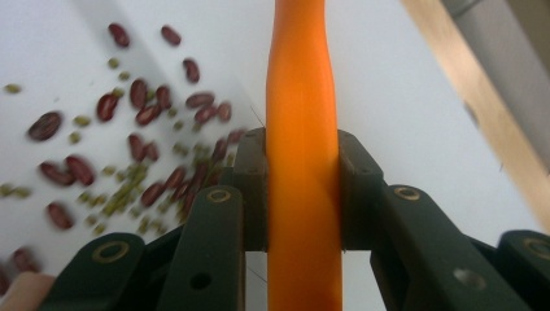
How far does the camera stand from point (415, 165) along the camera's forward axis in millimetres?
235

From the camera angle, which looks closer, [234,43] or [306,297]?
[306,297]

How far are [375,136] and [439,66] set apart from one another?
0.122 metres

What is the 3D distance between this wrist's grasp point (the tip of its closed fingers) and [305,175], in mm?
35

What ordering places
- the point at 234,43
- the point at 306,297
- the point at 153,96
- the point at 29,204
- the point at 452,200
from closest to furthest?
the point at 306,297 → the point at 29,204 → the point at 153,96 → the point at 234,43 → the point at 452,200

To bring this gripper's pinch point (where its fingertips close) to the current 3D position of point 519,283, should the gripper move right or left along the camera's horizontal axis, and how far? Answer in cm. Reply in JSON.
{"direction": "right", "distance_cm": 3.8}

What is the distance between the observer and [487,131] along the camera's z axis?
318 millimetres

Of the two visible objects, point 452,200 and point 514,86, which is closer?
point 452,200

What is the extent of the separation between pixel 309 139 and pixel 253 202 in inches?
0.89

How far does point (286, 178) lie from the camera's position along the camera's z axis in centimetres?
7.8

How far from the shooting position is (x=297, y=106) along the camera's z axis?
77 mm

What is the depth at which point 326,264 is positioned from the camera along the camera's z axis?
0.079 metres

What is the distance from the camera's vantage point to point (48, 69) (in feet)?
0.475

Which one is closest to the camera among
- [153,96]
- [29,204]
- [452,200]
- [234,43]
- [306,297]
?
[306,297]

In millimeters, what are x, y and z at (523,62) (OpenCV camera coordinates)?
(984, -366, 1107)

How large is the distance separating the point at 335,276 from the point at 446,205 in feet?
0.680

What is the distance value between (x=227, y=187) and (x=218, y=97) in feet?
0.374

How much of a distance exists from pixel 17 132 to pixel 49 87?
27 mm

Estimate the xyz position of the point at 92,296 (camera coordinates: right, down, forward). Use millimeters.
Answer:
(-31, 24, 47)

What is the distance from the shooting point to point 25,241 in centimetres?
12.8

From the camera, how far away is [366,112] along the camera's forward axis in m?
0.225

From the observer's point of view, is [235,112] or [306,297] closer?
[306,297]

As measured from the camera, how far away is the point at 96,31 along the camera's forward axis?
0.157 meters

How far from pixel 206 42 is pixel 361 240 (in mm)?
157

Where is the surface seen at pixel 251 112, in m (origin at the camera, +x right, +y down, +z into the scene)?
(-0.015, -0.028, 0.184)

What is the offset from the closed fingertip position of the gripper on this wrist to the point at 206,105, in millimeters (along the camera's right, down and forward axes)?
(-50, -37, 60)

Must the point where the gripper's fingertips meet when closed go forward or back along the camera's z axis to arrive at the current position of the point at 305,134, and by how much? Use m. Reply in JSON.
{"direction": "back", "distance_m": 0.036}
